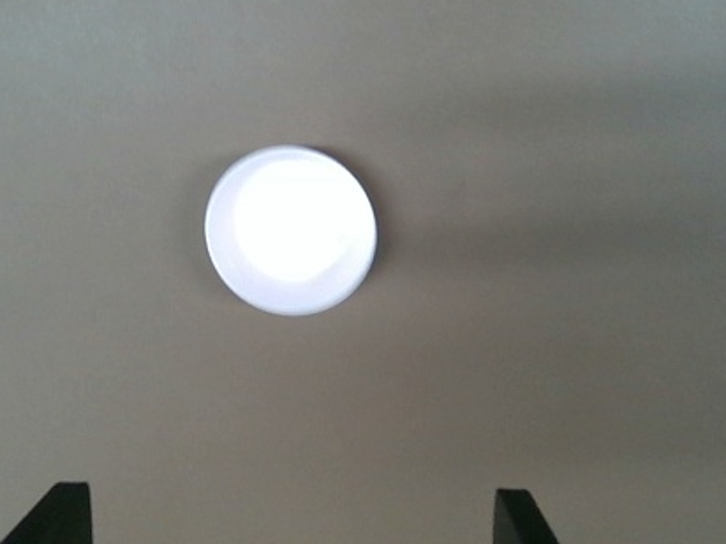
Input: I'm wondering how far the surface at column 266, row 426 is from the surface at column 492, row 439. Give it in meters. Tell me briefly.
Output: roughly 0.189 m
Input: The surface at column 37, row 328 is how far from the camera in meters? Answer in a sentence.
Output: The surface at column 37, row 328 sits about 0.536 m away.
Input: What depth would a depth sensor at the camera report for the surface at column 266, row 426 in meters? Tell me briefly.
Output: Estimated at 0.567 m.
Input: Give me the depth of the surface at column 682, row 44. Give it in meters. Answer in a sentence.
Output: I'd say 0.489 m.
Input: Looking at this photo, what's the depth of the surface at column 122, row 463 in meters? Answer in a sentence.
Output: It's 0.573 m away.
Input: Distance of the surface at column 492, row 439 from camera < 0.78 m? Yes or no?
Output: Yes.
